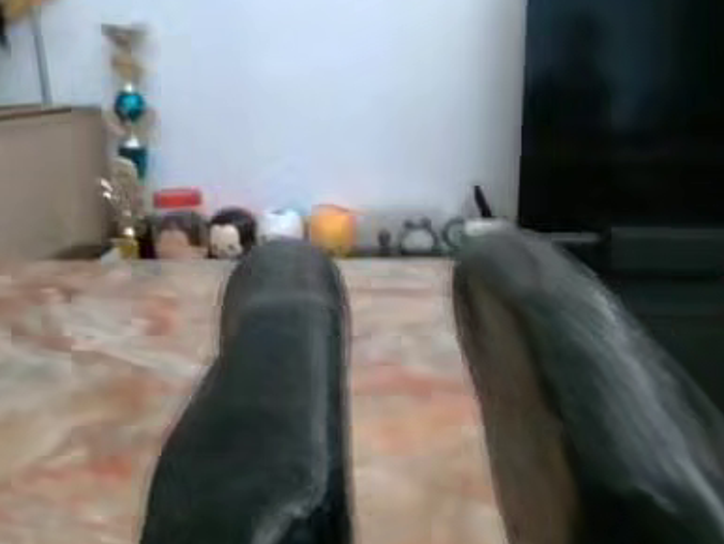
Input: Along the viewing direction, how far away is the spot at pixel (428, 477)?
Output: Somewhere near 16.7 inches.
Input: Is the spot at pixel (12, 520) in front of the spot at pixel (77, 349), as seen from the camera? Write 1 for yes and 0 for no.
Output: 1
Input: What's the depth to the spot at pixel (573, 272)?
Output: 3.4 inches from the camera.
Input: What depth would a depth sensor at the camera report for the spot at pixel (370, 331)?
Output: Maybe 26.4 inches.
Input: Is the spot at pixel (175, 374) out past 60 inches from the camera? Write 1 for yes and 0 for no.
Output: 0
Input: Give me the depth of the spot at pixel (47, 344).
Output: Maybe 25.3 inches.
